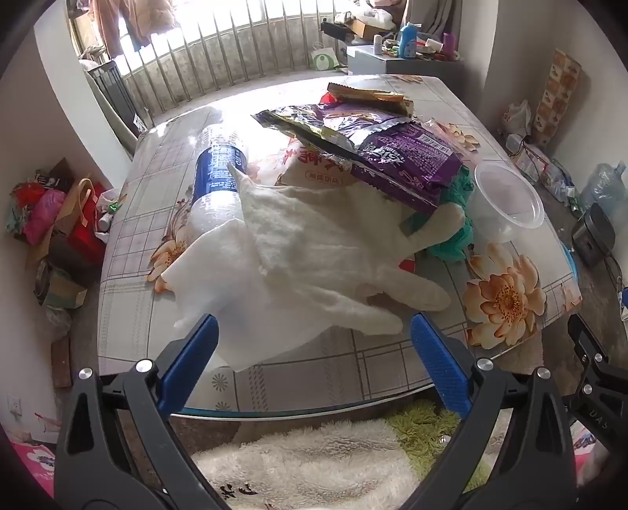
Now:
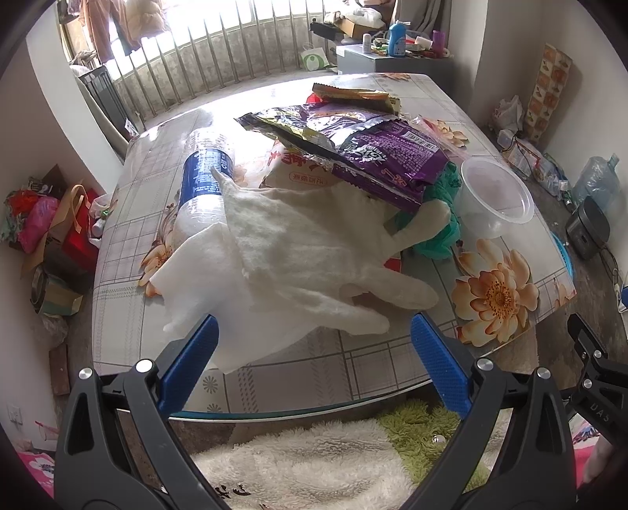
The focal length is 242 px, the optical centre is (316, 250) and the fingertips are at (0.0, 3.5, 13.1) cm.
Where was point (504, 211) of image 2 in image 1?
[515, 215]
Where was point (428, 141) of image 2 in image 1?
[442, 144]
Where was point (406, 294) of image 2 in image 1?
[419, 295]
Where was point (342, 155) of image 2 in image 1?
[361, 155]
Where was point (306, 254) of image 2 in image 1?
[323, 252]
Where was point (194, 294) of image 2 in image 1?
[207, 291]
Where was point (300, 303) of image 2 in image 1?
[317, 301]
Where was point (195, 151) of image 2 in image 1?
[208, 147]
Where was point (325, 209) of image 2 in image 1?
[341, 209]
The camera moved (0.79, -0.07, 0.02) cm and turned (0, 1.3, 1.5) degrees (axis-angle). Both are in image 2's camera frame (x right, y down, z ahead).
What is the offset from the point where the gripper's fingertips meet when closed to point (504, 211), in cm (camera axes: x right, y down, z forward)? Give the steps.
Match in image 1: (515, 215)
Lens distortion: too large to triangulate
Depth: about 22.3 cm
Right of the camera: about 22.5 cm
Down from the camera: about -4.8 cm
Offset = (right, down, depth) - fingertips = (22.5, -4.8, 22.3) - (0.0, 3.5, 13.1) = (22.5, -8.3, 9.2) cm
Between the fingers? no
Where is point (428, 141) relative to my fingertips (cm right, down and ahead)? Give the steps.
Match in image 1: (442, 144)
Lens distortion: too large to triangulate
Depth: about 20.6 cm
Right of the camera: about 11.3 cm
Down from the camera: about -11.0 cm
Offset = (right, down, depth) - fingertips = (11.3, -11.0, 20.6) - (0.0, 3.5, 13.1) = (11.3, -14.5, 7.5) cm
Between the fingers? no
